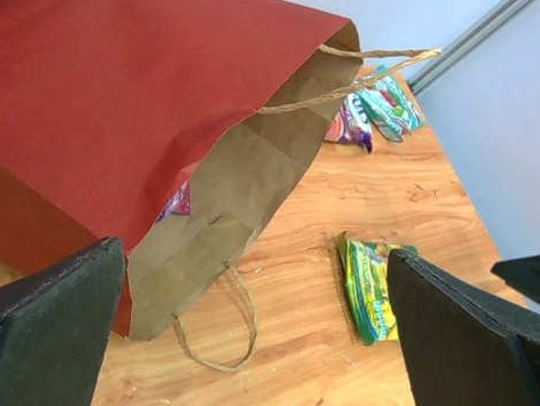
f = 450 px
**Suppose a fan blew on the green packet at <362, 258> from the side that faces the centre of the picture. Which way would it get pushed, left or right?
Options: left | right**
right

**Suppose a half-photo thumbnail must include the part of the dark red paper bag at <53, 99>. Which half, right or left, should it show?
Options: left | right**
left

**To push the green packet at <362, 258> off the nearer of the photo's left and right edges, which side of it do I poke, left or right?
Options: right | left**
left

